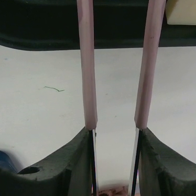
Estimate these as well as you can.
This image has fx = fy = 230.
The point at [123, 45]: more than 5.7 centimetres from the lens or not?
Yep
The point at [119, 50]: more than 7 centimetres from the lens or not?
Yep
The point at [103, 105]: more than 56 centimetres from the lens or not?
Nope
